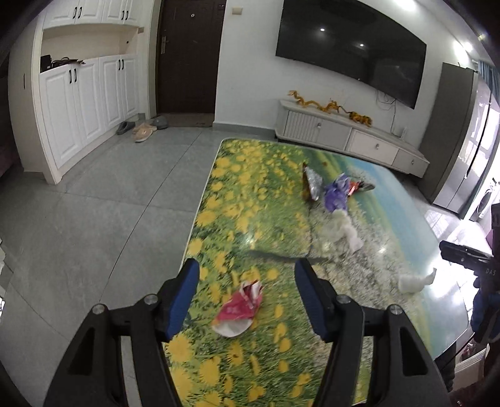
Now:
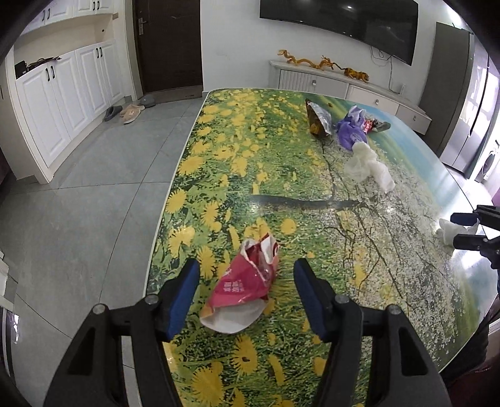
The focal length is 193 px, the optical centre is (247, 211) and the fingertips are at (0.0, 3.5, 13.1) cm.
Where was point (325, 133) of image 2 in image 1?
[313, 199]
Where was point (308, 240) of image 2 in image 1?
[284, 285]
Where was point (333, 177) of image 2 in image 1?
[312, 238]
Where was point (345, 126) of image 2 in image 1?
[331, 192]
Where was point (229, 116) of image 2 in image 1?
[237, 173]
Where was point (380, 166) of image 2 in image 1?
[351, 230]
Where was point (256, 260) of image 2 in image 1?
[248, 294]
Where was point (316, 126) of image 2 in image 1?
[307, 191]
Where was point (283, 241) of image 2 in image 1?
[267, 284]
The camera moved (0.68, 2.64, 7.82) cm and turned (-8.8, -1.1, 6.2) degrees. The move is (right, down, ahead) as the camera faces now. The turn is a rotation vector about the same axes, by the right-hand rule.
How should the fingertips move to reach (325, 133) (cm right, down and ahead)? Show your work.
In image 1: (313, 199)
Lens distortion: too large to triangulate
Depth by eye ≈ 23.6 cm
Right of the camera ≈ 10.9 cm
Down from the camera ≈ -10.8 cm
Offset = (right, down, depth) - fingertips = (10.9, -10.8, 23.6) - (0.0, 3.5, 13.1) = (10.9, -14.3, 10.5) cm
If I closed now, would that point be between the fingertips? no
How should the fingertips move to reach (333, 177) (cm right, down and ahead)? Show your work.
In image 1: (312, 238)
Lens distortion: too large to triangulate
Depth by eye ≈ 20.9 cm
Right of the camera ≈ 10.2 cm
Down from the camera ≈ -4.0 cm
Offset = (right, down, depth) - fingertips = (10.2, -4.0, 20.9) - (0.0, 3.5, 13.1) = (10.2, -7.5, 7.8) cm
If I closed now, would that point be between the fingertips? no
